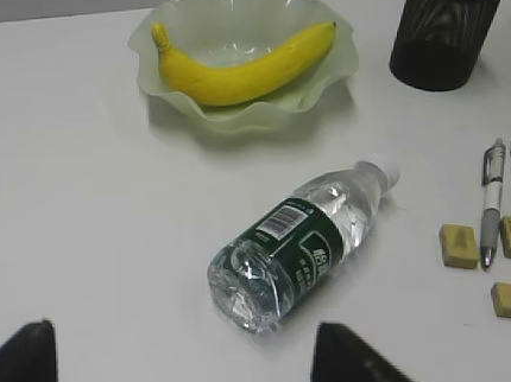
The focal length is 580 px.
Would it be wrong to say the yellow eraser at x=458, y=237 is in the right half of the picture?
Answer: no
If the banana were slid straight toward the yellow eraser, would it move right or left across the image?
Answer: right
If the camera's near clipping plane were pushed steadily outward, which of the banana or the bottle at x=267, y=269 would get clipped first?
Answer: the bottle
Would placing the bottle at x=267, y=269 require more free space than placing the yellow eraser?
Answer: yes
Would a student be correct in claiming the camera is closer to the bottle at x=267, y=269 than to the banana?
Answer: yes
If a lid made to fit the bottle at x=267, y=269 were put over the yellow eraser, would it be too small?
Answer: no
